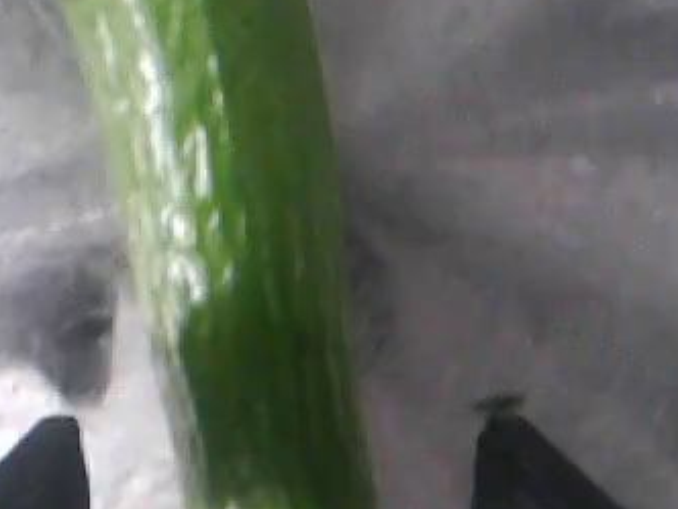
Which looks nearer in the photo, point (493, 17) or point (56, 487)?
point (56, 487)

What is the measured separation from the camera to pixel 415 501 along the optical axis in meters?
0.159

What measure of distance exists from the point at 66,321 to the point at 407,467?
5.9 centimetres

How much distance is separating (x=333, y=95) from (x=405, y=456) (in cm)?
5.7

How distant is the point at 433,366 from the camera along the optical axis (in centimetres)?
15.3

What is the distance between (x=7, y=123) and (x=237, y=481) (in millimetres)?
53

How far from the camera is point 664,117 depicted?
149 millimetres

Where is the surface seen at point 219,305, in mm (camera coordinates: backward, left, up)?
(-105, 13, -5)

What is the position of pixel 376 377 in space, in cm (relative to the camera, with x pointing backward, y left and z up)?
(-15.1, -0.6, -1.8)

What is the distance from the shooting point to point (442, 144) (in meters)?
0.142

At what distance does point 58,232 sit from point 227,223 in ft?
0.113

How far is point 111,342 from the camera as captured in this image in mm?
132

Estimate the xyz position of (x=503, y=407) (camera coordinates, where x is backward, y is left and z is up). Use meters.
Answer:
(-0.157, -0.025, -0.023)

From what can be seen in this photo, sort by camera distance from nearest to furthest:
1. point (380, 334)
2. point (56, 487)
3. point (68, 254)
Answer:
point (56, 487) < point (68, 254) < point (380, 334)

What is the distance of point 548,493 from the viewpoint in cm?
9.8

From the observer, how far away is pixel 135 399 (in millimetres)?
135

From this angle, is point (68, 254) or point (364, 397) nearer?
point (68, 254)

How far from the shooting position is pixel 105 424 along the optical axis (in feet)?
0.444

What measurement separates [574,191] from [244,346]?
2.55 inches

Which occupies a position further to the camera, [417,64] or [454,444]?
[454,444]

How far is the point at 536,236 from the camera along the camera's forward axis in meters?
0.150

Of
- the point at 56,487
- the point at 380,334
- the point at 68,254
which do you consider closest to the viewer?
the point at 56,487
